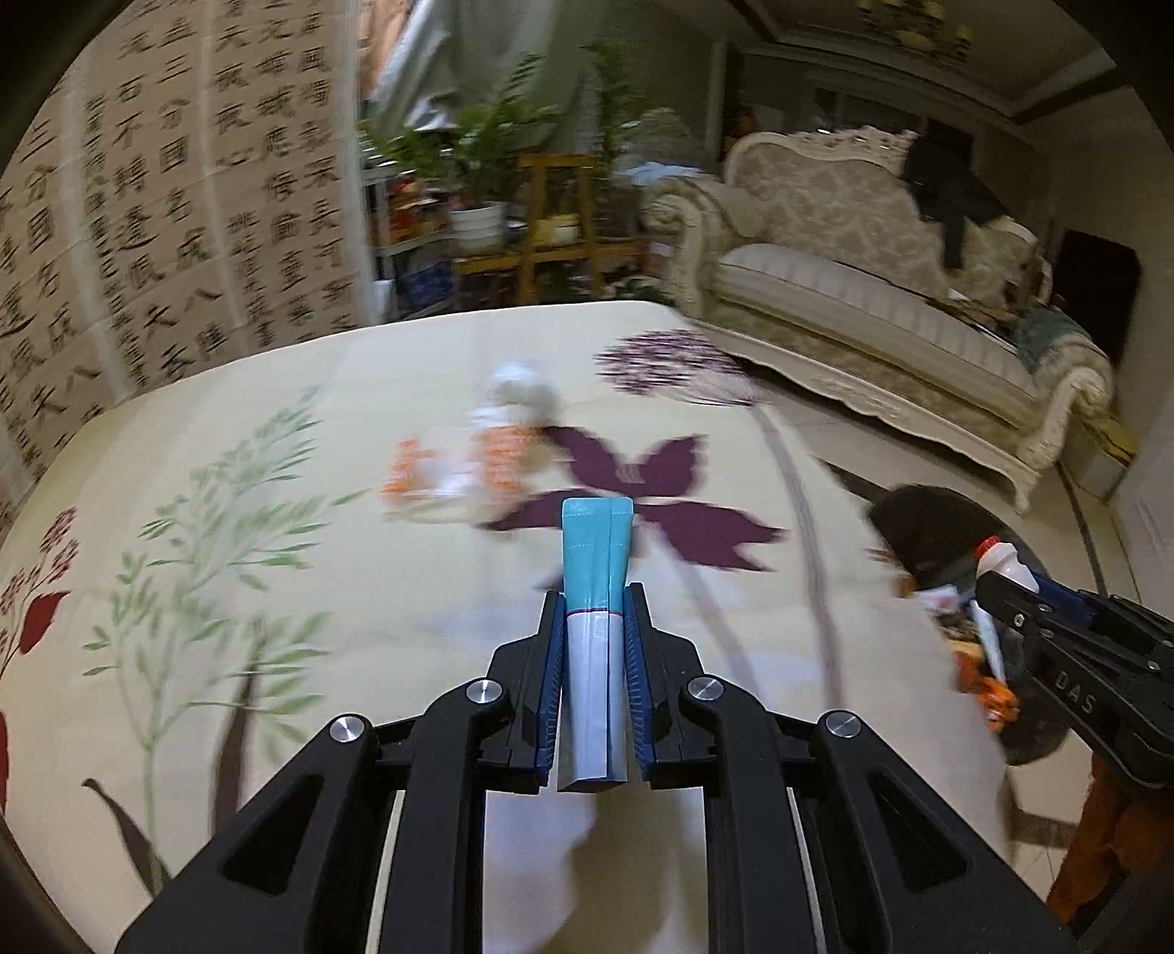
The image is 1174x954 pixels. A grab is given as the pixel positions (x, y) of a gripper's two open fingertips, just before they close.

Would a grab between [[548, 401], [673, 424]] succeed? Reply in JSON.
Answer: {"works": false, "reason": "finger_hits_object"}

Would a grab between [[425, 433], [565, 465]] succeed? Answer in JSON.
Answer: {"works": true}

